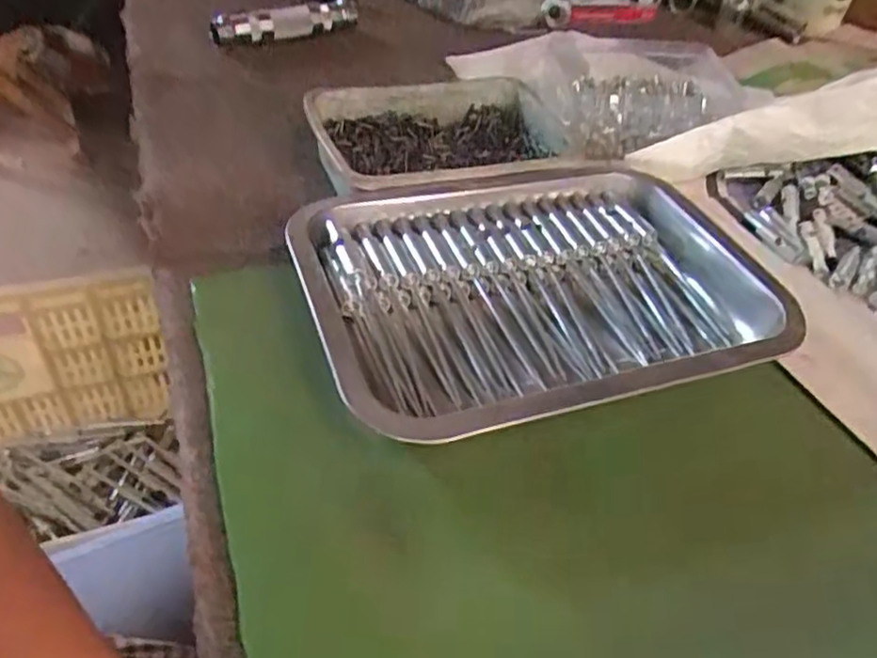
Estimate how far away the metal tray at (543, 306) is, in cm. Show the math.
Opposite edges: (333, 381), (769, 273)
Actual size ≈ 25.5 cm
Size in the image = sqrt((769 - 333)^2 + (381 - 273)^2) = 449 px
Focal length ≈ 690 px
Depth = focal length * actual size / size in the image = 690 * 25.5 / 449 = 39.2 cm
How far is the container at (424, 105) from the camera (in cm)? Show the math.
Opposite edges: (311, 127), (527, 111)
Actual size ≈ 15.7 cm
Size in the image = sqrt((527 - 311)^2 + (127 - 111)^2) = 217 px
Depth = focal length * actual size / size in the image = 690 * 15.7 / 217 = 49.9 cm
